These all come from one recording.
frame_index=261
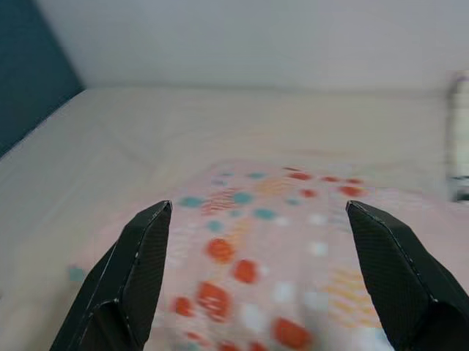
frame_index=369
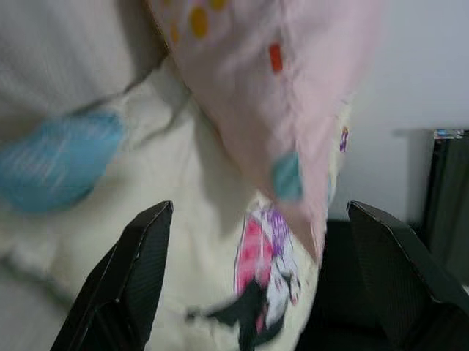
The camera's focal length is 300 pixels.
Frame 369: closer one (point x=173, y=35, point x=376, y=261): point x=376, y=261
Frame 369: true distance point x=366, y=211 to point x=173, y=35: 0.18 metres
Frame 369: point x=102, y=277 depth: 0.07 metres
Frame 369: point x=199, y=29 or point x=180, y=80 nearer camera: point x=199, y=29
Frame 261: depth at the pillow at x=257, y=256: 0.33 metres
